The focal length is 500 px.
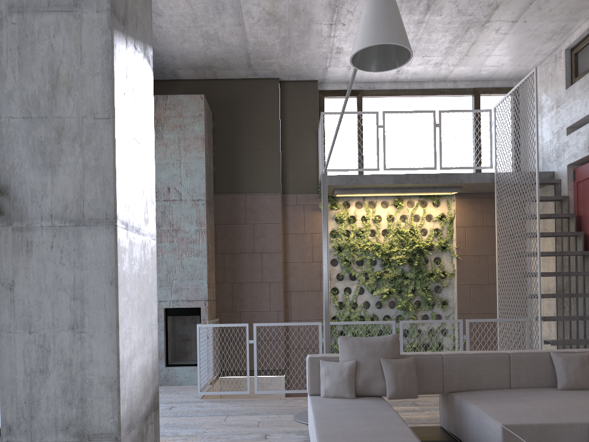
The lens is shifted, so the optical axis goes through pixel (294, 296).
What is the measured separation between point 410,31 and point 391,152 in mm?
2117

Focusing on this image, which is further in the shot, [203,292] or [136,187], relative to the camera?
[203,292]

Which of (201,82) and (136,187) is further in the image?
(201,82)

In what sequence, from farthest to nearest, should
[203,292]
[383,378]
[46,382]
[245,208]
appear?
[245,208], [203,292], [383,378], [46,382]

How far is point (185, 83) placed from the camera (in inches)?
341

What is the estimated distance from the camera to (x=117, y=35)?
1.75 meters

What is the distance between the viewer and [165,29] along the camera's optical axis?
23.1 ft

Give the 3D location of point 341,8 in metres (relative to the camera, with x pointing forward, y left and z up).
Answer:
(6.62, -0.62, 3.79)

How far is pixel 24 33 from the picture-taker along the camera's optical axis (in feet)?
5.59

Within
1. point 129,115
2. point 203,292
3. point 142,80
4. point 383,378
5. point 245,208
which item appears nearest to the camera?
point 129,115

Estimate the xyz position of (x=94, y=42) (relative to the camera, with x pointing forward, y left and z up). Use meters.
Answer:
(1.70, 0.68, 0.86)

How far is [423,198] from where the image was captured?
29.3 feet

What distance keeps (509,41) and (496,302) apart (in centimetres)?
411

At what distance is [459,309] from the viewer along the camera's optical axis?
345 inches

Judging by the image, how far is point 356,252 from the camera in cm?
891

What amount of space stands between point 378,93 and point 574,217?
12.8ft

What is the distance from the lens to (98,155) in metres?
1.71

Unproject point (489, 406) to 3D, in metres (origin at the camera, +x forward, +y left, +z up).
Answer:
(3.98, -1.54, -0.86)

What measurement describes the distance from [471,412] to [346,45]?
5939mm

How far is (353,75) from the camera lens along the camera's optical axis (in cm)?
431

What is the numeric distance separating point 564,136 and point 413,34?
2.76m

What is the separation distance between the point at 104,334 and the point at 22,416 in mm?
392

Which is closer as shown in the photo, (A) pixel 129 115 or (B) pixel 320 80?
(A) pixel 129 115
